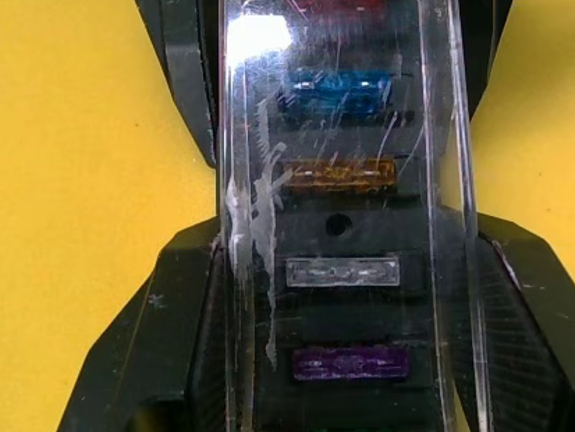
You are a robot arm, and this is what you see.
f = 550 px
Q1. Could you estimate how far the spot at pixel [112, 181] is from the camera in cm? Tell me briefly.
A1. Around 13.1 centimeters.

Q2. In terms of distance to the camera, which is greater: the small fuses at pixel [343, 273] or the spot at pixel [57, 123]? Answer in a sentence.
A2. The spot at pixel [57, 123] is further away.

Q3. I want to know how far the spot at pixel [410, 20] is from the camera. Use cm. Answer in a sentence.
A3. It's 9.1 centimeters away.

